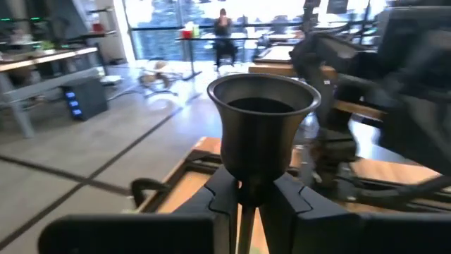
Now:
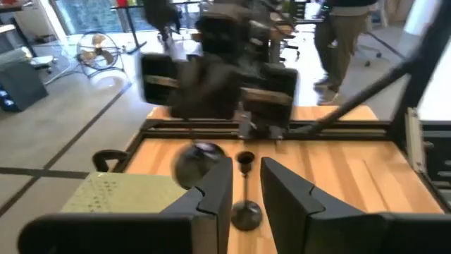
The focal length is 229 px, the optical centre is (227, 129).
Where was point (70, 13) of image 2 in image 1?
[141, 42]
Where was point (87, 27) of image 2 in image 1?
[153, 54]
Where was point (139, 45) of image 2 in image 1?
[195, 73]
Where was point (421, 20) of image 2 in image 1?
out of view
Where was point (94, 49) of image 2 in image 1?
[155, 73]
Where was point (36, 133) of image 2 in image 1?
[91, 143]
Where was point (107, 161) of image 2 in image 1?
[145, 191]
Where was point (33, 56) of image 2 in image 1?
[104, 75]
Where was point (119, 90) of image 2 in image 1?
[169, 113]
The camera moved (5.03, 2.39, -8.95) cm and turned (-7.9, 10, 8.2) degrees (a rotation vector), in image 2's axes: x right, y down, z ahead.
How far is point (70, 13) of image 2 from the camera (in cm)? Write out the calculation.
Same point in image 1: (141, 42)
Lens distortion: small
With the camera's turn undone = (141, 42) rotated by (7.9, -10, -8.2) degrees = (67, 12)
Shift in x = 67 - 70 = -3 px, too small to triangulate
Depth by eye ~ 430.0 cm
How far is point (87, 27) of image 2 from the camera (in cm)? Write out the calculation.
Same point in image 1: (153, 54)
Lens distortion: small
With the camera's turn undone = (153, 54) rotated by (7.9, -10, -8.2) degrees = (86, 25)
Shift in y = 25 - 27 = -2 px, too small to triangulate
Depth by eye ~ 440.4 cm
